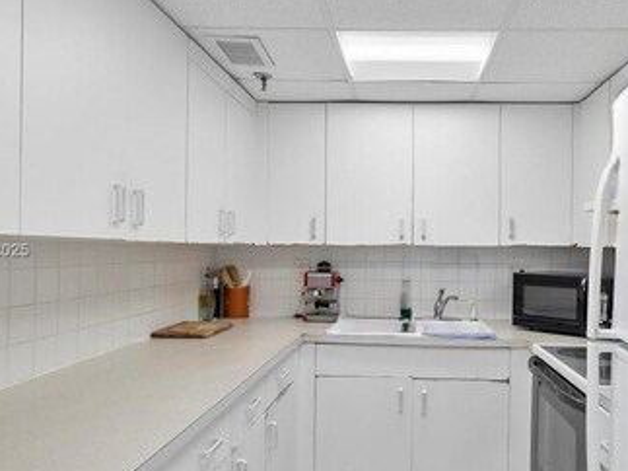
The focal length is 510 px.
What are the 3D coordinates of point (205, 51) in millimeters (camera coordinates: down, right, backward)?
(-805, -451, -2410)

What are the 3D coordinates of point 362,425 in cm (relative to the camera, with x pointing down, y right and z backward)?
(96, 26, -256)

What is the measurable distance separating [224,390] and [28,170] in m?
0.76

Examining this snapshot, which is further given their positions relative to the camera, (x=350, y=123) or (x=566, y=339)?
(x=350, y=123)

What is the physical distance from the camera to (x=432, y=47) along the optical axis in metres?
2.44

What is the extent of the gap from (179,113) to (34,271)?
77 cm

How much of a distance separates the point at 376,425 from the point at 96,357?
1.31 meters

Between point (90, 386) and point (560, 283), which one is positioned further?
point (560, 283)

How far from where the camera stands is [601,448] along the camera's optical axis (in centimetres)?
108

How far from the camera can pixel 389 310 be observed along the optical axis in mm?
3170

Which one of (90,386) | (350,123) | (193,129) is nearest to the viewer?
(90,386)

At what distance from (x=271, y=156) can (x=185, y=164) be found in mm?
944

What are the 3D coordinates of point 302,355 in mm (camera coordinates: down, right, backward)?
(610, -38, -2632)

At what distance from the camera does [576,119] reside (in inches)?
108

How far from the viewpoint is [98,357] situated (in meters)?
2.09

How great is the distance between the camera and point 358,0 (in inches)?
72.5

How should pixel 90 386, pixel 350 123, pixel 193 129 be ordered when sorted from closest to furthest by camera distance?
pixel 90 386 < pixel 193 129 < pixel 350 123

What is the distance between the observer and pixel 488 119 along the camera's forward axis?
285 centimetres

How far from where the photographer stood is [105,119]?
163 cm

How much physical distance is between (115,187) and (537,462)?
192cm

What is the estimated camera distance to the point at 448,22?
1946mm

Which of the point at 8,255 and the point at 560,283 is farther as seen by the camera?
the point at 560,283

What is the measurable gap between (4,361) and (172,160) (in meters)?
0.84
